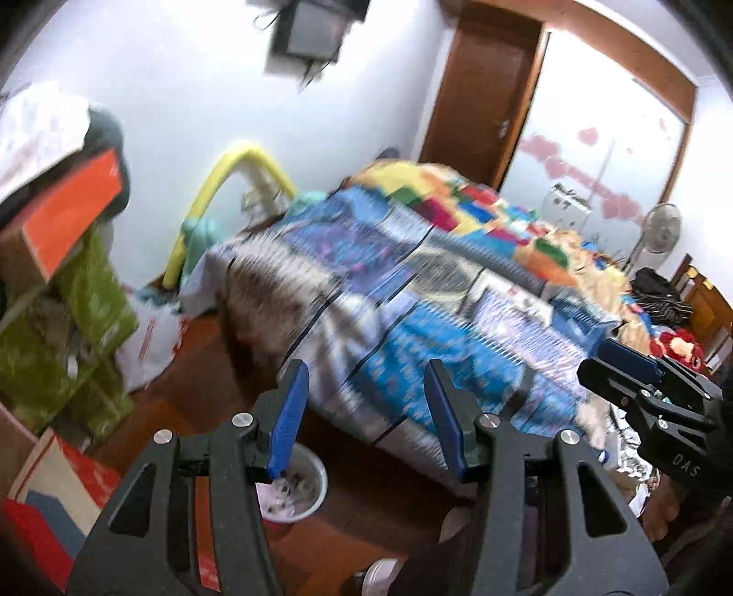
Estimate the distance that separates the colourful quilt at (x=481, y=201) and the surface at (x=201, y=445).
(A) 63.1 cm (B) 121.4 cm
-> B
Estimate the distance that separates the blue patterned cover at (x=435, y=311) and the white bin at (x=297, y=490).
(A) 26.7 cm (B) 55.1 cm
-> B
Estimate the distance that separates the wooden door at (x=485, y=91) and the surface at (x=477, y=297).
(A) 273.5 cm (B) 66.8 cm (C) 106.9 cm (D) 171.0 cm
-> A
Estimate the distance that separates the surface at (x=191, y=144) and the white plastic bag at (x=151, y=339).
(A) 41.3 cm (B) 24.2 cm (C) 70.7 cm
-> C
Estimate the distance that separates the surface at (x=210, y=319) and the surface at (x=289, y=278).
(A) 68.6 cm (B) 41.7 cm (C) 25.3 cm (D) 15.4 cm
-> A
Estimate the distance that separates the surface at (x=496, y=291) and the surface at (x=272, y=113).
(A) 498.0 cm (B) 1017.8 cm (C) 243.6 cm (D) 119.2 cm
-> D
